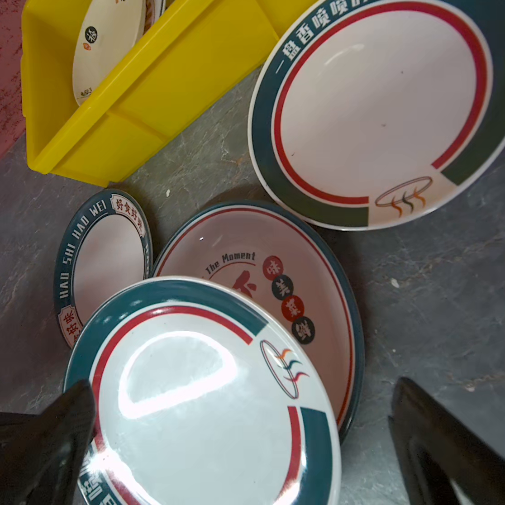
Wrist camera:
The cream plate at column 245, row 245 sits 0.163 m from the gripper's fingertips.
